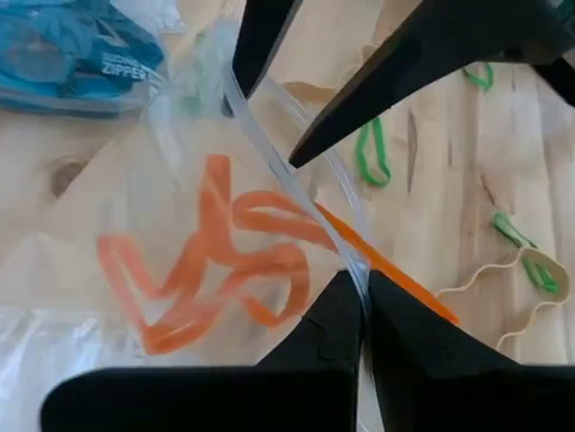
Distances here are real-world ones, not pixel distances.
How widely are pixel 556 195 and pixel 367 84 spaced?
1.190 feet

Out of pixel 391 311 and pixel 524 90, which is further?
pixel 524 90

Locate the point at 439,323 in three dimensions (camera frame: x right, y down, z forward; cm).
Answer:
(2.8, 2.0, 6.9)

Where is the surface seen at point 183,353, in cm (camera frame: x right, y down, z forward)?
(-5.2, 7.0, 20.3)

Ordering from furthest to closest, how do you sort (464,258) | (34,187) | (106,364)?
(464,258), (34,187), (106,364)

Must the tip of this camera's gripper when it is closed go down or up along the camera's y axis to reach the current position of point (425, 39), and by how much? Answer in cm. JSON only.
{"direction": "up", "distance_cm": 6.7}

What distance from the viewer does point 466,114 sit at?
38.7cm

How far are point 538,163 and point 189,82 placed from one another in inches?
13.93

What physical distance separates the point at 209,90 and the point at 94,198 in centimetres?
11.2

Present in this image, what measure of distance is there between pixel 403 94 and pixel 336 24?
1.047ft

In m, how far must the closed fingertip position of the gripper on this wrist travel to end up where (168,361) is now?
0.13

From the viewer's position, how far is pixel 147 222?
0.23 m

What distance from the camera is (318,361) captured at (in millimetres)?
57

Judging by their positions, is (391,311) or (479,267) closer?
(391,311)

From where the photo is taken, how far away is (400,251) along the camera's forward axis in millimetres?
276

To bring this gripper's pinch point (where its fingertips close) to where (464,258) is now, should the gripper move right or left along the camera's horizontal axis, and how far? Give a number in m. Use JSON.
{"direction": "right", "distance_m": 0.116}

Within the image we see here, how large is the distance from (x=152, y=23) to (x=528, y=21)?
27.6cm

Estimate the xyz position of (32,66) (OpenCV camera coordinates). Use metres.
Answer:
(-0.135, -0.080, 0.221)

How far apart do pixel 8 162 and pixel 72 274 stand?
0.07 metres

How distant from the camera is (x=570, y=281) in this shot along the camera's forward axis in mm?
314

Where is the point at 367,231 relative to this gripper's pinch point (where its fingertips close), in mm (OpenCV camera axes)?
(36, -9, 167)

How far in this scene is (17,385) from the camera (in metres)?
0.18

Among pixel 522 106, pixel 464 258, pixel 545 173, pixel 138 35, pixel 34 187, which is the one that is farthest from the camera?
pixel 522 106

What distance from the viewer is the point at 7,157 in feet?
0.74

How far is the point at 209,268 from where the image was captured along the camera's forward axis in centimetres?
22.8

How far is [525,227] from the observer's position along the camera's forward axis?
0.33m
